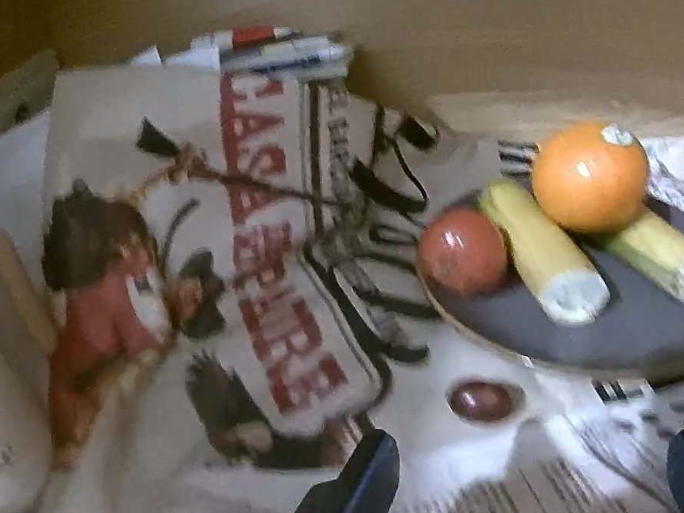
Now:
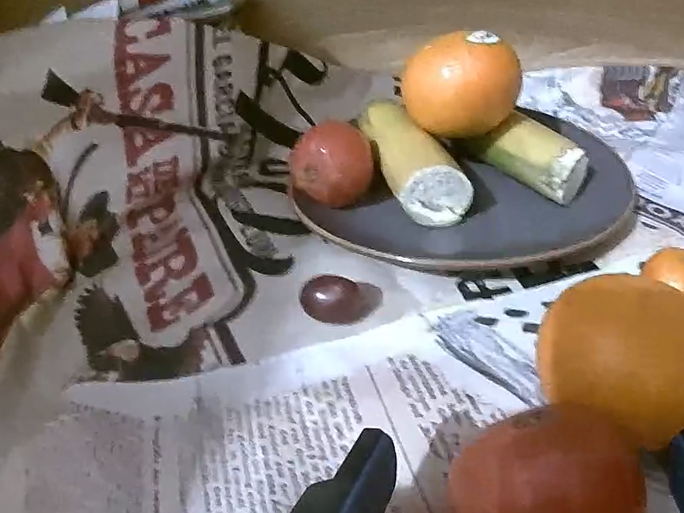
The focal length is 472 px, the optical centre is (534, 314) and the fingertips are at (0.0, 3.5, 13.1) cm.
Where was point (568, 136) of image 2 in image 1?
out of view
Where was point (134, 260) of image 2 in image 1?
[248, 330]
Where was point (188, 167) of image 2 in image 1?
[300, 234]
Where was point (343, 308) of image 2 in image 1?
[494, 412]
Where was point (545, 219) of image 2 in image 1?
[668, 318]
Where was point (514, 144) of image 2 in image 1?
[639, 239]
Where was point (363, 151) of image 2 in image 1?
[495, 242]
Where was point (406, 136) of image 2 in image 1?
[540, 230]
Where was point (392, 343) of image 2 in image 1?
[541, 446]
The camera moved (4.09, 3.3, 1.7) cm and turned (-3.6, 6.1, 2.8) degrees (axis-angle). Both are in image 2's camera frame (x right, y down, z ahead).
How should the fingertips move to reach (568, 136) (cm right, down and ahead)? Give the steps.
In image 1: out of view, so can't triangulate
Depth by eye ≈ 30.4 cm
Right of the camera ≈ 2.4 cm
Down from the camera ≈ -12.1 cm
Offset = (right, down, depth) − fingertips = (2.4, -12.1, 30.4) − (0.0, 3.5, 13.1) = (2.4, -15.6, 17.3) cm
Between the fingers? no
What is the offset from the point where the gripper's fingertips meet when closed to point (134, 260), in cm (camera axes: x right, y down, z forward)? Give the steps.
In image 1: (248, 330)
Lens distortion: too large to triangulate
Depth by eye ≈ 18.9 cm
Right of the camera ≈ -22.1 cm
Down from the camera ≈ -3.0 cm
Offset = (right, down, depth) − fingertips = (-22.1, -3.0, 18.9) − (0.0, 3.5, 13.1) = (-22.1, -6.5, 5.8) cm
Between the fingers? no
